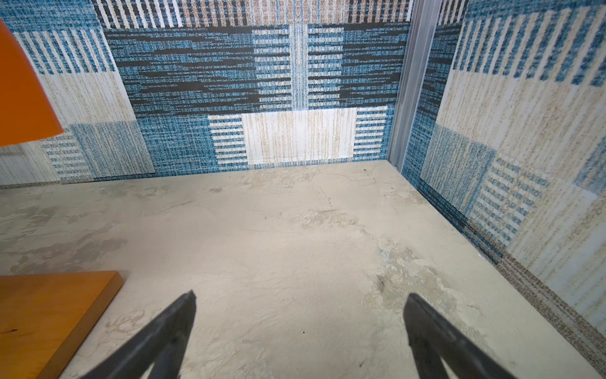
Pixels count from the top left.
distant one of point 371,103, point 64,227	Point 371,103
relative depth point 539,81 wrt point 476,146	-83 mm
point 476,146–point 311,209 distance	267 mm
